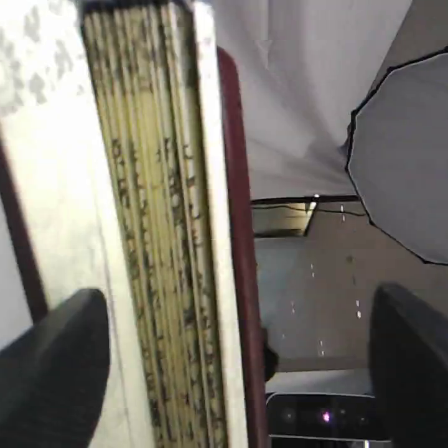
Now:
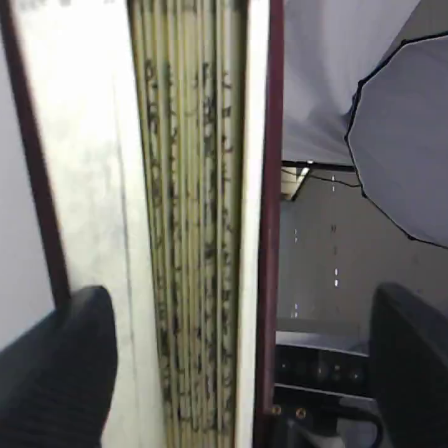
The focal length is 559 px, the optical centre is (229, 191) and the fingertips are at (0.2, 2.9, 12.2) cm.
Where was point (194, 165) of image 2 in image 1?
[165, 234]
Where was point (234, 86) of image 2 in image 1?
[195, 157]
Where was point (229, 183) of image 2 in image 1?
[200, 249]
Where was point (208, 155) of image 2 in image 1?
[178, 223]
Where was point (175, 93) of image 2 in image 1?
[140, 167]
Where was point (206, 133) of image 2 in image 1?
[173, 203]
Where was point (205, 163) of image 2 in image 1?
[176, 232]
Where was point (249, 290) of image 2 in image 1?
[231, 351]
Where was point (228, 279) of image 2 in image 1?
[210, 342]
